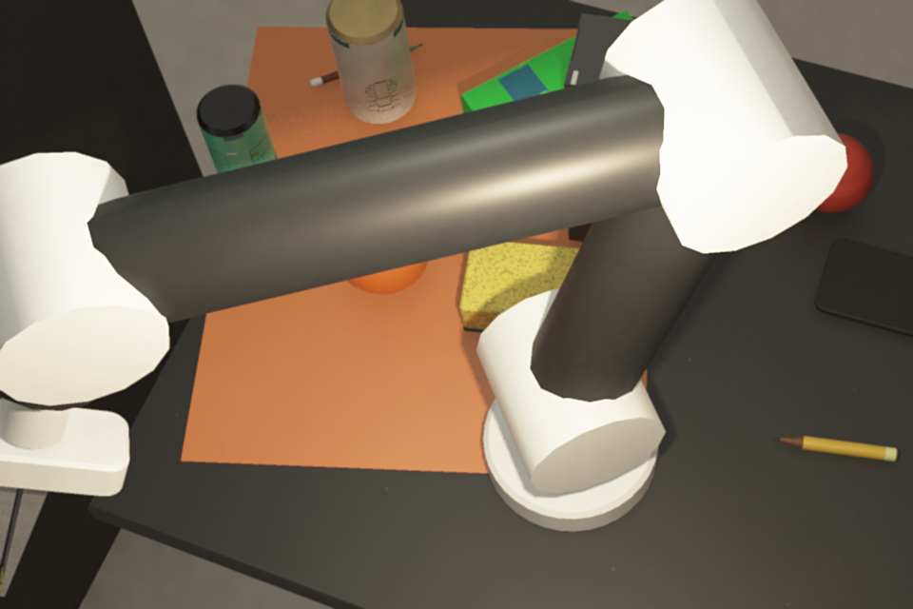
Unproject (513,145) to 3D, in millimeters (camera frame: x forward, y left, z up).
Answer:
(846, -32, 89)

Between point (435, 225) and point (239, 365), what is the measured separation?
0.46 metres

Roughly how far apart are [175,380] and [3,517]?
28.7cm

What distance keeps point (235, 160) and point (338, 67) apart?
141 millimetres

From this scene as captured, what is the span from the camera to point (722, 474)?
1.19 meters

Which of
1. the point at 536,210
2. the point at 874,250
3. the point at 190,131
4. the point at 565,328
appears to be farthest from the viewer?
the point at 190,131

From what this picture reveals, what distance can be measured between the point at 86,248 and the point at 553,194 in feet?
0.88

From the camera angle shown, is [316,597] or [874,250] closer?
[316,597]

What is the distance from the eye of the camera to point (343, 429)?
1.23 m

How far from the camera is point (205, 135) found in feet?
4.05

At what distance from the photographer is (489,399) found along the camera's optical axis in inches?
48.65

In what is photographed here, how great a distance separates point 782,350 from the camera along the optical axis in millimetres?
1237

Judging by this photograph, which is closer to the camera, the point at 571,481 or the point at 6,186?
the point at 6,186

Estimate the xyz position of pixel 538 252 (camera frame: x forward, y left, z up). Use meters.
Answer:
(1.252, -0.068, 0.043)

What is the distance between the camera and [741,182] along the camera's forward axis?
0.83 metres

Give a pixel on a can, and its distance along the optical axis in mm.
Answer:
[372, 58], 1290 mm

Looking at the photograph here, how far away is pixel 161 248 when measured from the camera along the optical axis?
0.86 metres

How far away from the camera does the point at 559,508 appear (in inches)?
45.20
